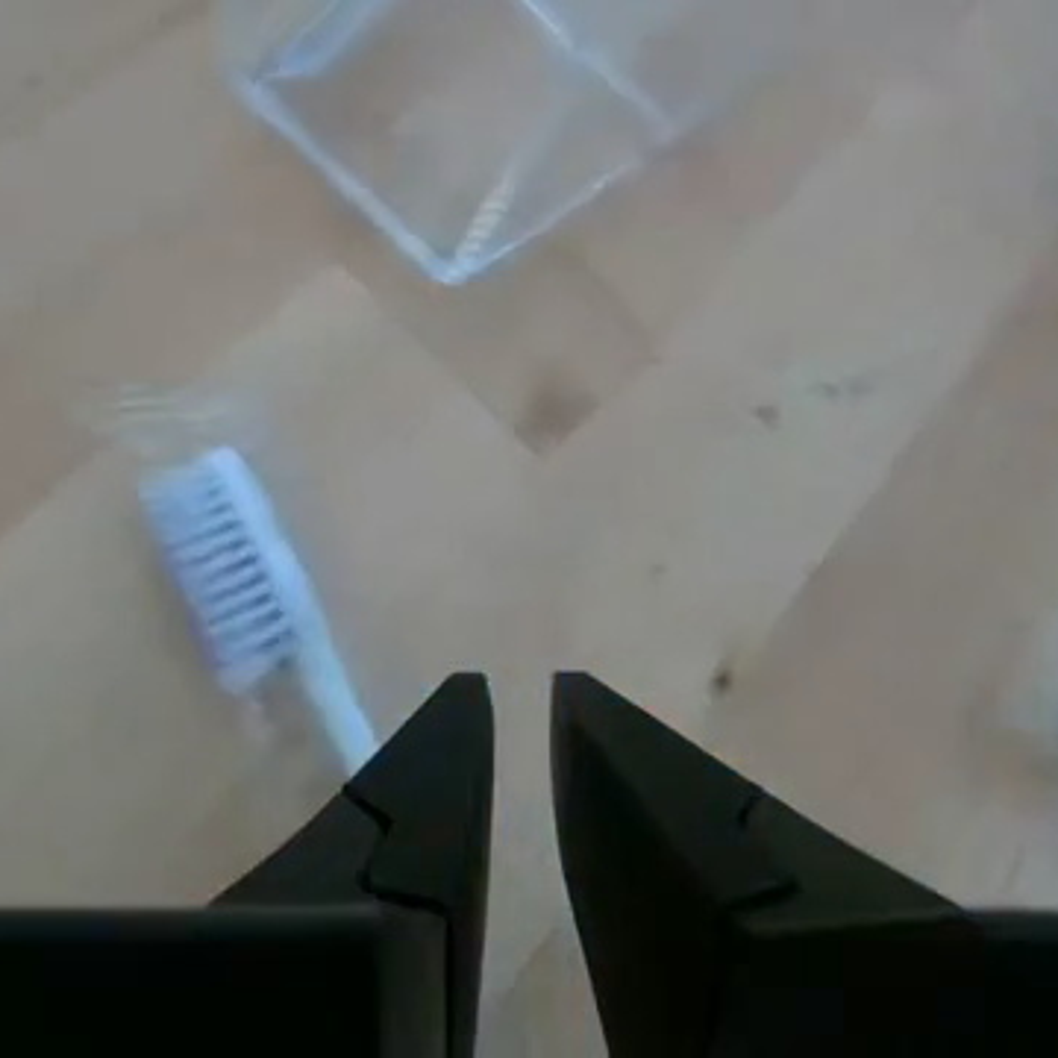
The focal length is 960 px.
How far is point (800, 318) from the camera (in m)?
0.178
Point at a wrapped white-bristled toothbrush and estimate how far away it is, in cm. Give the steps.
Position in the image: (239, 574)
Endpoints: (203, 645), (315, 593)
Size in the image = √((315 - 203)² + (645 - 593)²) = 123 px
Physical size ≈ 1.7 cm
Distance = focal length × physical size / size in the image = 960 × 1.7 / 123 = 13.3 cm
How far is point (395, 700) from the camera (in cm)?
13.8
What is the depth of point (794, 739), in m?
0.155
